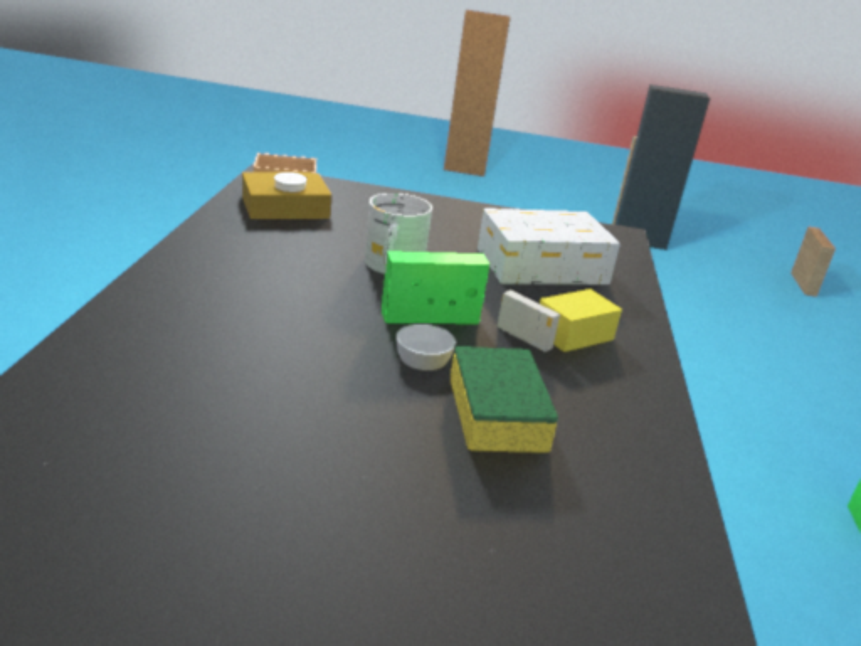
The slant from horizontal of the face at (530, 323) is 90 deg.
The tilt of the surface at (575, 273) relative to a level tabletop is 90 deg.
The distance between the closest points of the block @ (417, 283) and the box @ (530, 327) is 1.9 centimeters.
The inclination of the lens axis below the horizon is 28 deg.
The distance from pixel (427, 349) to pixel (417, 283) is 7.4 centimeters.
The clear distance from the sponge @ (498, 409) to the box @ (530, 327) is 6.8 centimeters.
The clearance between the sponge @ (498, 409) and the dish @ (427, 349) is 1.4 centimeters.
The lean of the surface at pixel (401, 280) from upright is 0 deg.
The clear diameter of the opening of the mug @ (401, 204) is 6.8 centimeters.
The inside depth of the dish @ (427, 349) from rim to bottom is 1.5 centimeters.
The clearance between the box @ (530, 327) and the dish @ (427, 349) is 8.2 centimeters.
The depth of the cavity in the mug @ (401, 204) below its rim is 6.5 centimeters.
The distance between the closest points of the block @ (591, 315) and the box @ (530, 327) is 0.8 centimeters.
